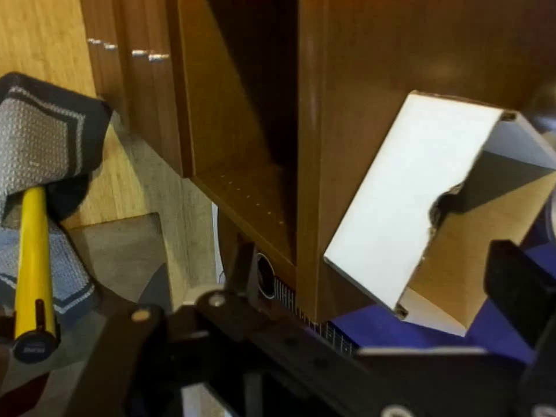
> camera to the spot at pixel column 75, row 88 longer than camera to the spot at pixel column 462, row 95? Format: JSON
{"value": true}
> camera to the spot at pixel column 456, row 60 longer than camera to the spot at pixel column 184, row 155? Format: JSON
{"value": false}
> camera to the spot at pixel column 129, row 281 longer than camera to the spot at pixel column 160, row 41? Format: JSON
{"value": true}
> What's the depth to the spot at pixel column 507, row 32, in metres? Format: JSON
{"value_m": 0.327}
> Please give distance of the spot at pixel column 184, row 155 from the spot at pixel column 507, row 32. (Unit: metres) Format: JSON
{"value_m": 0.466}
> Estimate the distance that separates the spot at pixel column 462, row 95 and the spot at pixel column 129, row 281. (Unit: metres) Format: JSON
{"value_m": 1.813}
